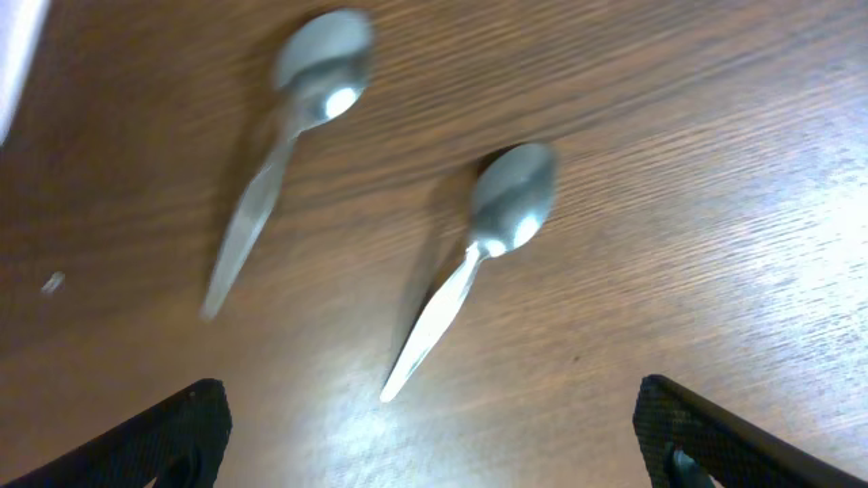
Depth aside, aligning with the metal spoon seen at column 513, row 194 needs a move of 2.9 cm right and 1.8 cm up.
The gap from the gripper tips to the small pale fleck seen at column 56, row 279 is around 19.0 cm.
In the gripper's forward direction, the gap from the tips to the metal spoon seen at column 513, row 194 measures 8.1 cm.
